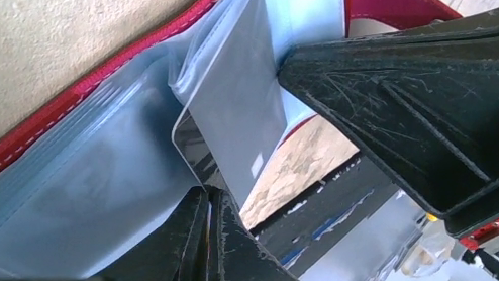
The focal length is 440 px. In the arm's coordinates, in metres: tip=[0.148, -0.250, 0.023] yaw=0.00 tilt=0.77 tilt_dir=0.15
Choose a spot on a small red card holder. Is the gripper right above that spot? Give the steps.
Small red card holder: at (81, 173)
Where the gripper would land: (178, 169)
Error right in the image ≈ -0.036 m
Error up in the image ≈ 0.031 m
Image right, in the arm's axes = (cos(yaw), sin(yaw)) = (cos(0.00), sin(0.00)) = (1.000, 0.000)
Image up, in the arm's axes = (-sin(yaw), cos(yaw)) = (0.000, 1.000)
Move = error right · image right + error up · image up = -0.036 · (1.000, 0.000) + 0.031 · (0.000, 1.000) = (-0.036, 0.031) m
Target = tip + move = (0.148, -0.250) + (-0.036, 0.031) = (0.112, -0.219) m
Distance to move = √((-0.036)² + 0.031²) = 0.048 m
Lined up (within 0.02 m)? 0.048 ≥ 0.02, so no
